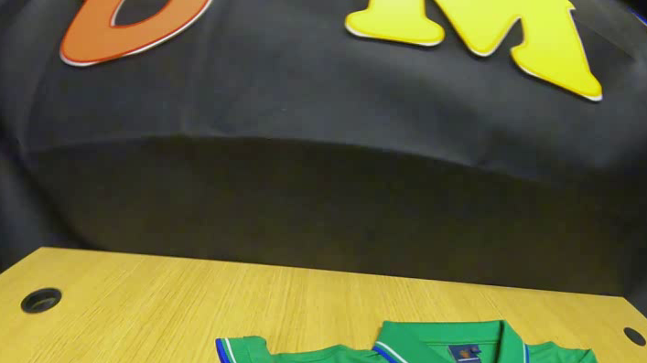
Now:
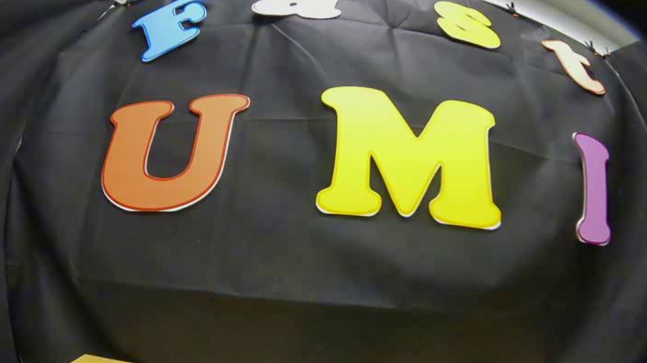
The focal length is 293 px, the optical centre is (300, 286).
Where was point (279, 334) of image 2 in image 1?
[289, 196]
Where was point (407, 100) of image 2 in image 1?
out of view
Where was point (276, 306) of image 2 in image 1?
[285, 152]
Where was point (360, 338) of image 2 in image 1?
[412, 210]
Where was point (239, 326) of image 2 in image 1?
[227, 186]
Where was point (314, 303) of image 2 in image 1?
[344, 147]
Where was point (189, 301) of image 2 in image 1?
[157, 156]
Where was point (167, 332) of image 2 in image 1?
[131, 206]
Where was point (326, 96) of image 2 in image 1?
out of view
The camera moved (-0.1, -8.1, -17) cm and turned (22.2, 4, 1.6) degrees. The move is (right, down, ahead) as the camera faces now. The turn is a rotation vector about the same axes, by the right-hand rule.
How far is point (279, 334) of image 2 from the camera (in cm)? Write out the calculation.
Match in image 1: (289, 196)
Lens distortion: too large to triangulate
Depth by eye: about 50.2 cm
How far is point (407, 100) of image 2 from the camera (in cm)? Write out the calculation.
Match in image 1: out of view, so can't triangulate
Depth by eye: about 41.9 cm
